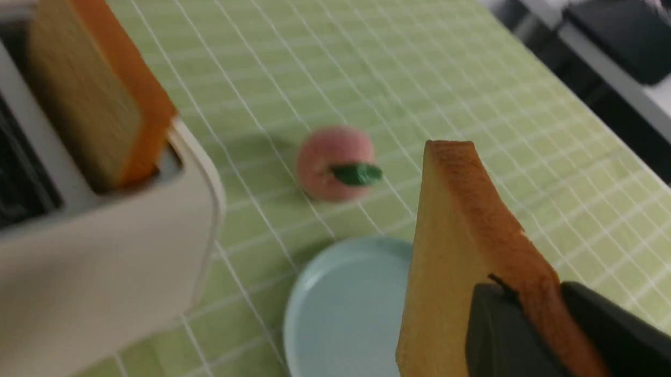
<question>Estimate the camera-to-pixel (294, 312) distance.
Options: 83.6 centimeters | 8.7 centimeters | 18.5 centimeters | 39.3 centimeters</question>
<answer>39.3 centimeters</answer>
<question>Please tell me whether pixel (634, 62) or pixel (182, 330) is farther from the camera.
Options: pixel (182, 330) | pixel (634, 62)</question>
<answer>pixel (634, 62)</answer>
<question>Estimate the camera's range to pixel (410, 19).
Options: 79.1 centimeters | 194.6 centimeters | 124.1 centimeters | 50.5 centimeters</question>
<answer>79.1 centimeters</answer>
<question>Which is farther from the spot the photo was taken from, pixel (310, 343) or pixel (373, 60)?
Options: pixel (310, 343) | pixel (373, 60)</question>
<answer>pixel (373, 60)</answer>
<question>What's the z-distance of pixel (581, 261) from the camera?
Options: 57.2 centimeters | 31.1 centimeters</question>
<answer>57.2 centimeters</answer>
